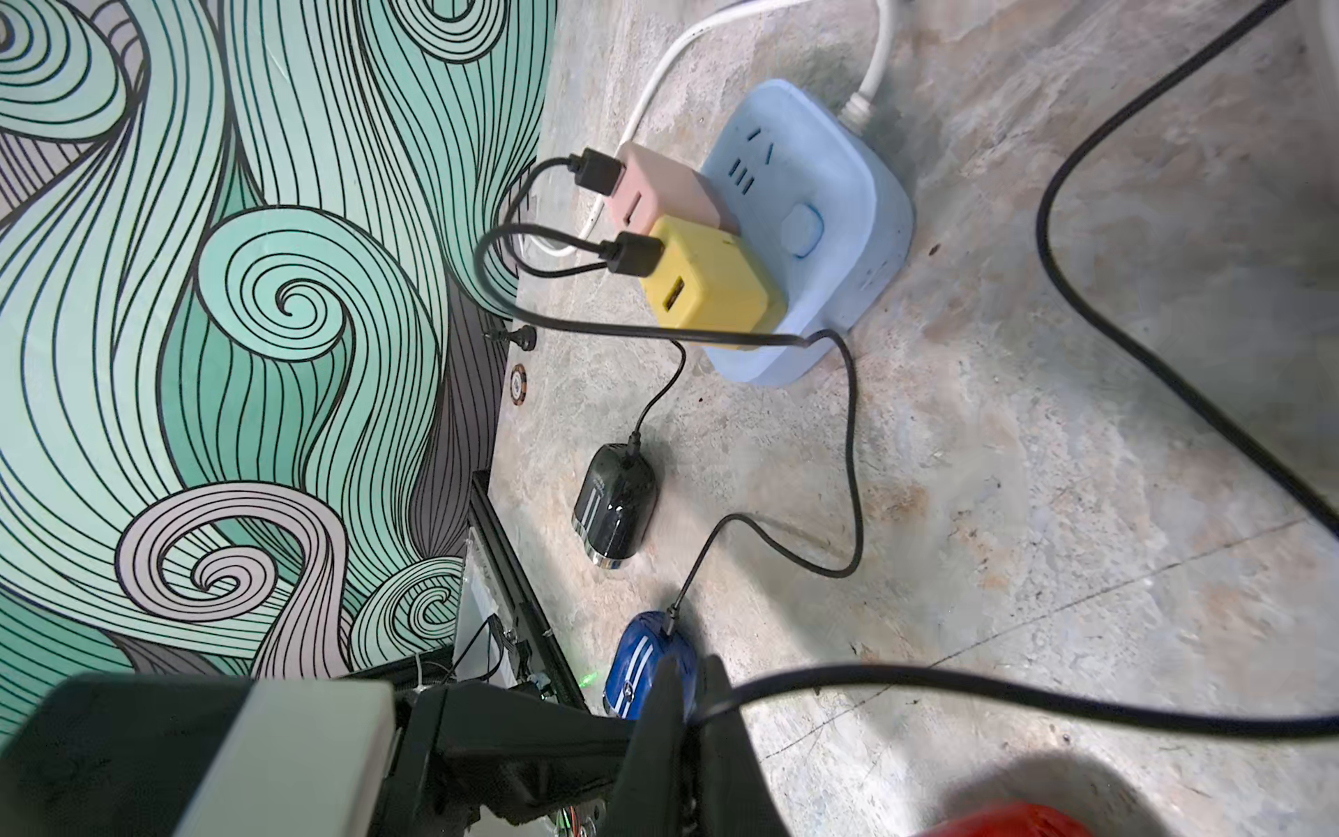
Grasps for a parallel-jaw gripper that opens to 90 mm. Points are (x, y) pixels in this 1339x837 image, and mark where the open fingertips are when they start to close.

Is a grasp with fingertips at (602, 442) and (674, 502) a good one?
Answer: Yes

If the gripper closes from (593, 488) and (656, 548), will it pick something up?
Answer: Yes

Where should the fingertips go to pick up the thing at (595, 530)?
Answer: [[612, 440], [636, 575]]

